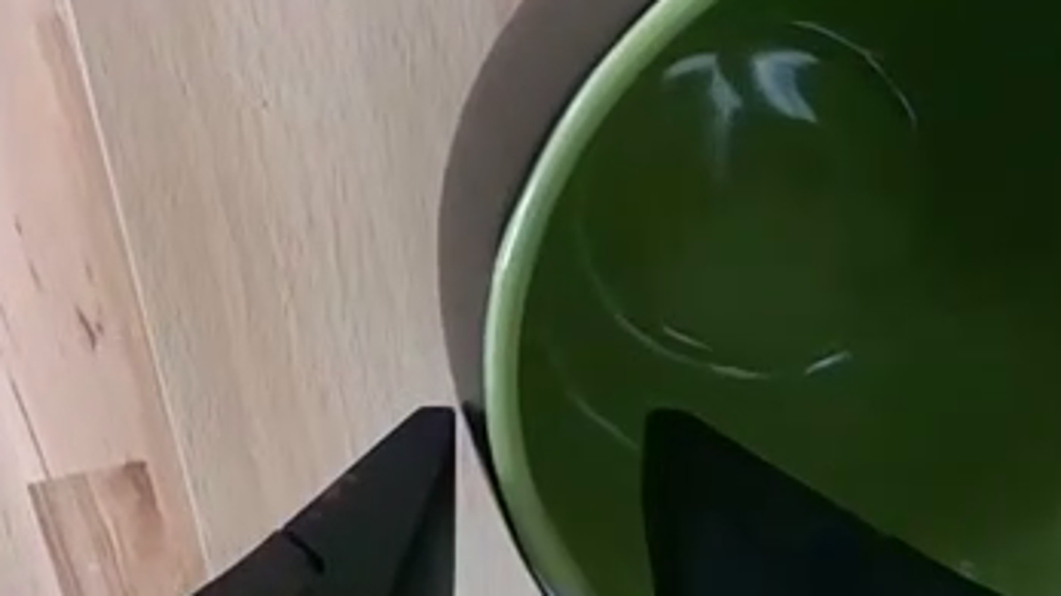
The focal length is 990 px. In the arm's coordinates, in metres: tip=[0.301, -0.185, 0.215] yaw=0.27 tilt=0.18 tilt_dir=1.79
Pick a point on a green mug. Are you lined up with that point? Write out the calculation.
Green mug: at (958, 252)
Going straight down, the gripper lands at: (566, 459)
Offset right in the image ≈ 0.063 m
Offset up in the image ≈ 0.018 m
Image right, in the arm's axes = (cos(yaw), sin(yaw)) = (cos(0.27), sin(0.27)) = (0.964, 0.267)
Image up, in the arm's axes = (-sin(yaw), cos(yaw)) = (-0.267, 0.964)
Move = offset right × image right + offset up × image up = 0.063 × (0.964, 0.267) + 0.018 × (-0.267, 0.964) = (0.056, 0.034) m
Goal = tip + move = (0.301, -0.185) + (0.056, 0.034) = (0.357, -0.151) m
Distance to move = √(0.056² + 0.034²) = 0.066 m
Lined up (within 0.02 m)? 0.066 ≥ 0.02, so no
